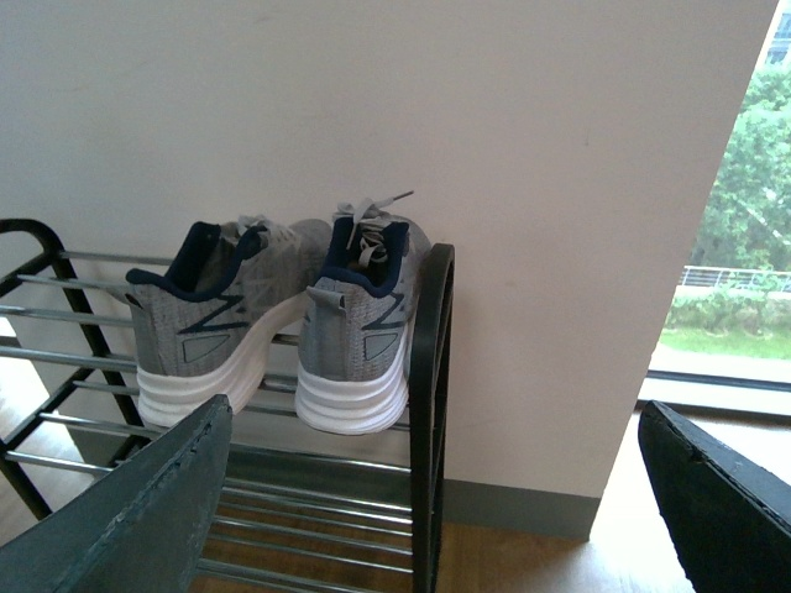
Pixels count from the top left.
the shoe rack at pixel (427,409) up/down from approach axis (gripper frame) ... down 7.5 inches
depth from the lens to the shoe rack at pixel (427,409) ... 14.8 inches
